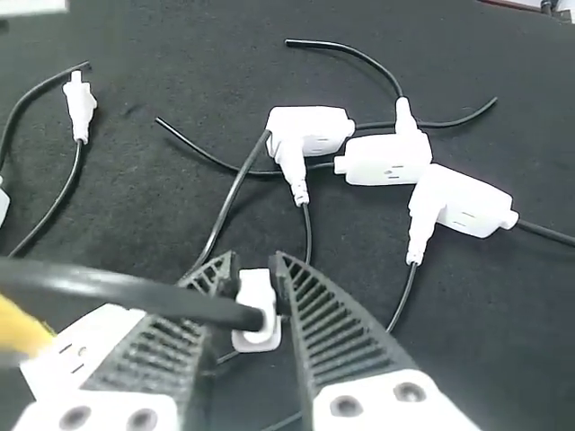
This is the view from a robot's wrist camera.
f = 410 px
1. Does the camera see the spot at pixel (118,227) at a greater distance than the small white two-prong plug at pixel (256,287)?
Yes.
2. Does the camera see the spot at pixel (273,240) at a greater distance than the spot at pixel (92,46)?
No.
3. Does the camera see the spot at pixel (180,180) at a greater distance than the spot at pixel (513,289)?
Yes.
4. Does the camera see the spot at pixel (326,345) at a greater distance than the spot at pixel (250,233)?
No.
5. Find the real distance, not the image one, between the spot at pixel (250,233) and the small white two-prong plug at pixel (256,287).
About 4.5 inches.
